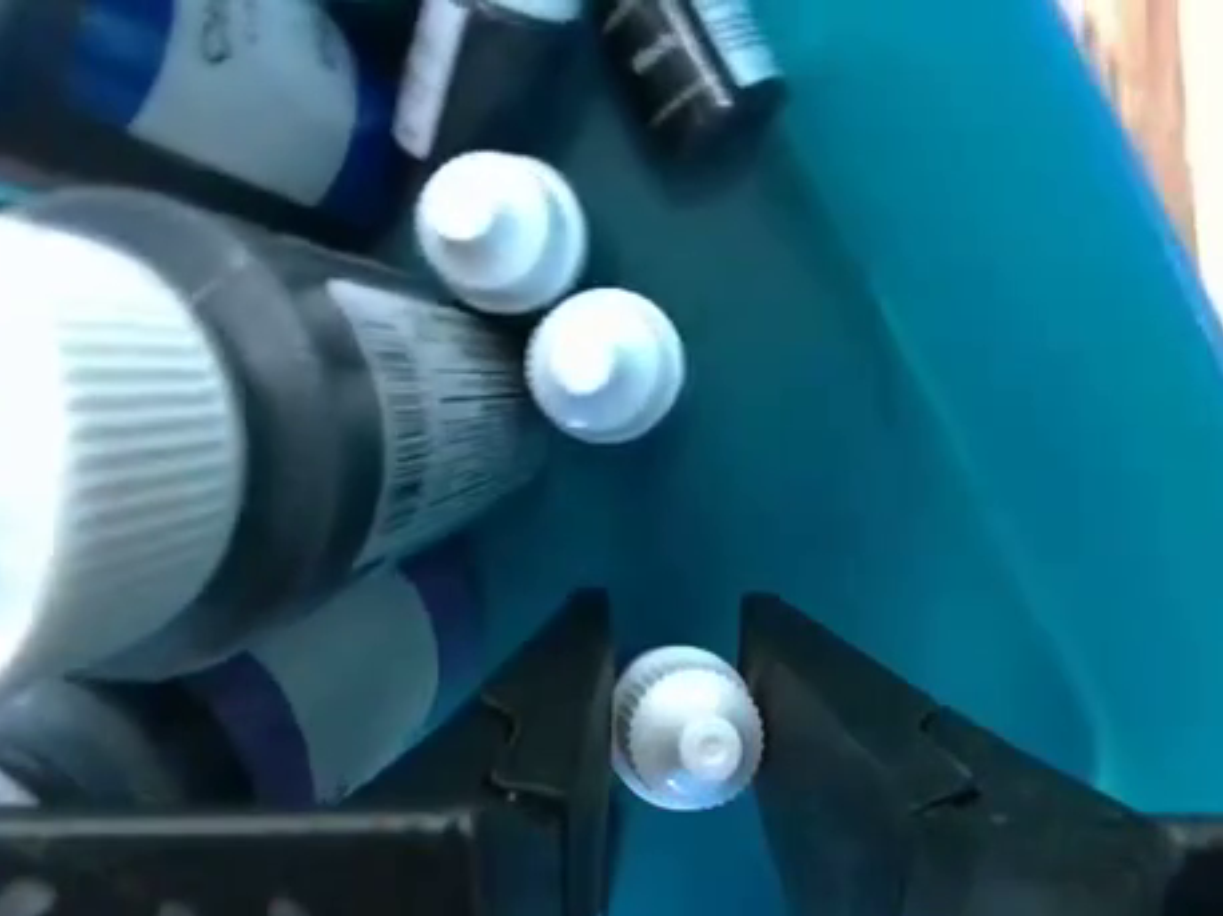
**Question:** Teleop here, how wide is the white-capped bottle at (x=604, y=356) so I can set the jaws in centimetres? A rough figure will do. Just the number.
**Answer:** 2

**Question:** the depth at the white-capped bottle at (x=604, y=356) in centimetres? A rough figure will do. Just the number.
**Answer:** 9

